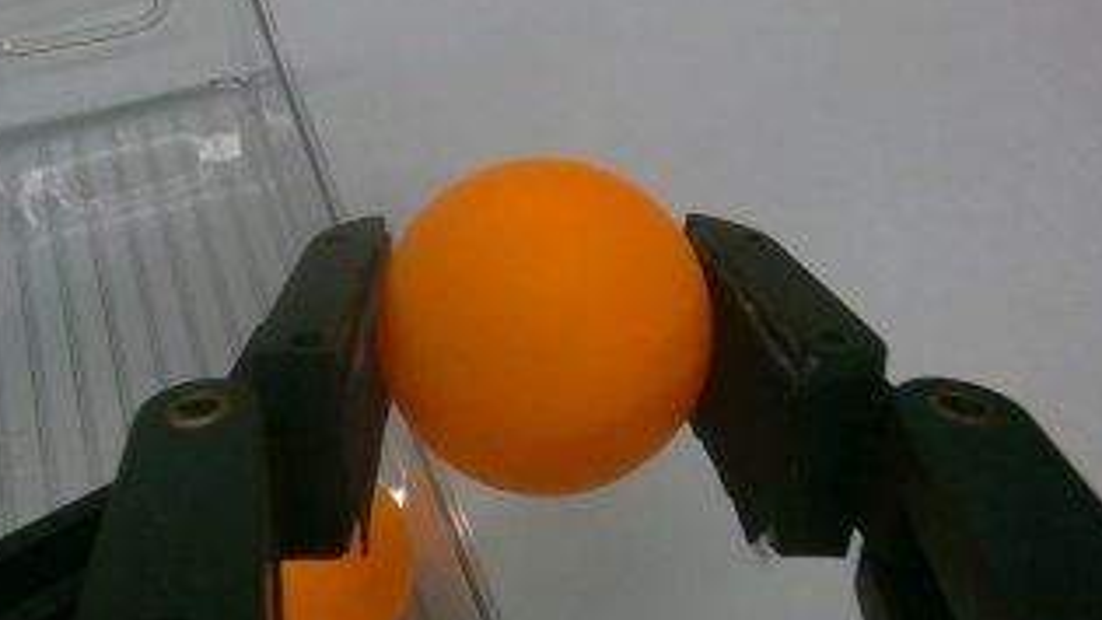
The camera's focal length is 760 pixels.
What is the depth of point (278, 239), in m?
0.231
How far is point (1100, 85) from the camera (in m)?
0.303
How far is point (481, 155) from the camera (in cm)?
25.5
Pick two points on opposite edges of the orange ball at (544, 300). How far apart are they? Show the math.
True size ≈ 3.4 cm
Opposite edges: (544, 162), (544, 492)
Apparent size = 492 - 162 = 330 px
